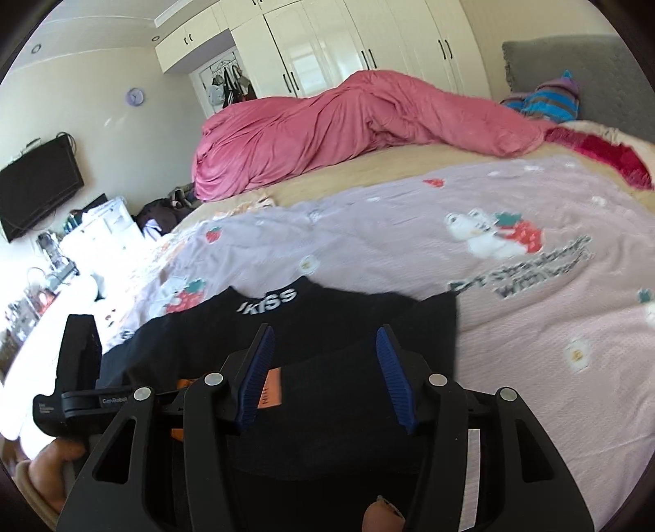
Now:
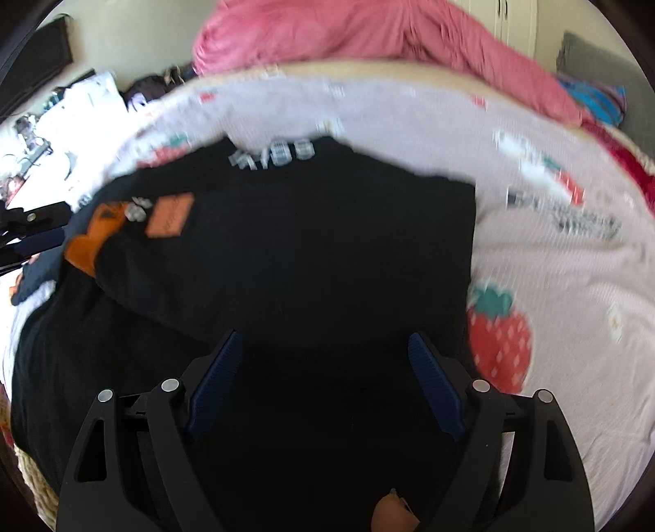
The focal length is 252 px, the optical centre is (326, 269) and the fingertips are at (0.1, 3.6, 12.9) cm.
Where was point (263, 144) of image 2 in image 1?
[260, 291]
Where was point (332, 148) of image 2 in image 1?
[308, 286]
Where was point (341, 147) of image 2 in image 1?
[314, 285]
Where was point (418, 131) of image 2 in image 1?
[378, 248]
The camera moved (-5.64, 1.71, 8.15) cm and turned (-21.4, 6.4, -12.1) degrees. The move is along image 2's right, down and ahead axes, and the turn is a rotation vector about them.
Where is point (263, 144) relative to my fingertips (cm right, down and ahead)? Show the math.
Match in image 1: (260, 291)
Lens distortion: too large to triangulate
Depth ≈ 25.9 cm
Right of the camera ≈ -7.3 cm
Down from the camera ≈ -14.4 cm
Offset = (right, down, depth) − fingertips = (-7.3, -14.4, 25.9) − (0.1, 3.6, 12.9) = (-7.4, -18.0, 13.0) cm
Between the fingers? no
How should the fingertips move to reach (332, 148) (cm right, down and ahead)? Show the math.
Match in image 1: (308, 286)
Lens distortion: small
Corrected for the turn = (308, 286) rotated by (21.4, -6.4, 12.1) degrees = (285, 182)
Shift in x = 285 − 332 = -47 px
Pixels from centre = 285 − 326 = -41 px
Depth = (focal length × move right − pixels from centre × move ahead) ÷ shift = (252 × (-5.64) − (-41) × 8.15) ÷ (-47) = (-1421.28 − (-334.15)) ÷ (-47) = -1087.13 ÷ (-47) = 23.1 cm
Right of the camera ≈ 0.6 cm
Down from the camera ≈ -12.0 cm
Offset = (right, down, depth) − fingertips = (0.6, -12.0, 23.1) − (0.1, 3.6, 12.9) = (0.5, -15.6, 10.2) cm
Between the fingers? no
